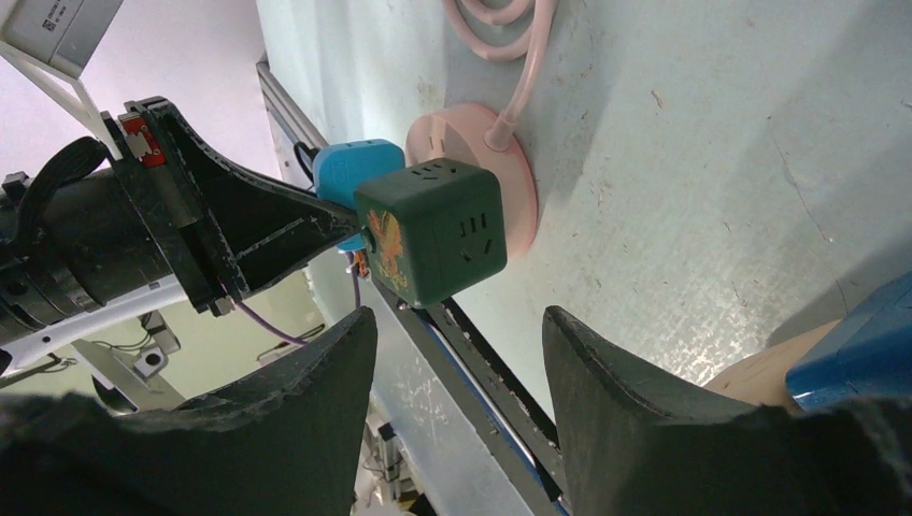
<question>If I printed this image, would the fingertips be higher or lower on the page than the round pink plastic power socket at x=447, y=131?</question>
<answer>Lower</answer>
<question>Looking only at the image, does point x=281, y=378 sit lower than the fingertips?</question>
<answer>Yes</answer>
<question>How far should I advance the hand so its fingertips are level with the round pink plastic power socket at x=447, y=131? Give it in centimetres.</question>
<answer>13.1 centimeters</answer>
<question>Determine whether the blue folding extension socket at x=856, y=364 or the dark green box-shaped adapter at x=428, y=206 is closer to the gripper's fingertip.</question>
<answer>The dark green box-shaped adapter</answer>
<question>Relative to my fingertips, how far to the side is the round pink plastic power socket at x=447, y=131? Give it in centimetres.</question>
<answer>Left 0.6 centimeters</answer>
